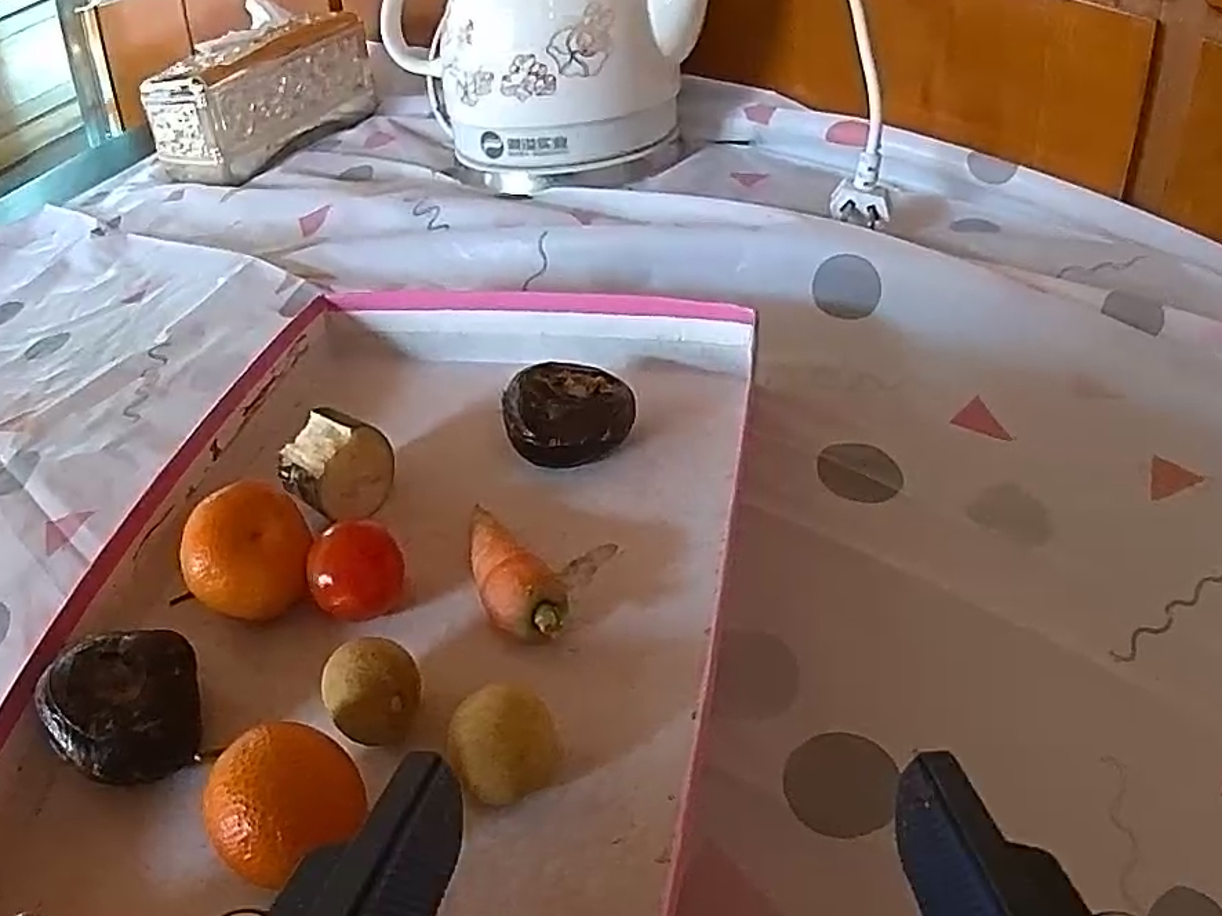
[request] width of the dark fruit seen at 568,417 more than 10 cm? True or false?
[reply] false
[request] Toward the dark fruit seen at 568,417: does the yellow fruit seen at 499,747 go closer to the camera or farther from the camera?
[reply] farther
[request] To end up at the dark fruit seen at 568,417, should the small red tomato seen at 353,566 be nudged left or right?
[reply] right
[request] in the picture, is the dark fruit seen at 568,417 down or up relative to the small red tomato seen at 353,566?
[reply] up
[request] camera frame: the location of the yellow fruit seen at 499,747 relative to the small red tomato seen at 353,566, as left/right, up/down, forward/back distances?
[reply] right: 4.8 cm / down: 3.9 cm / back: 3.7 cm
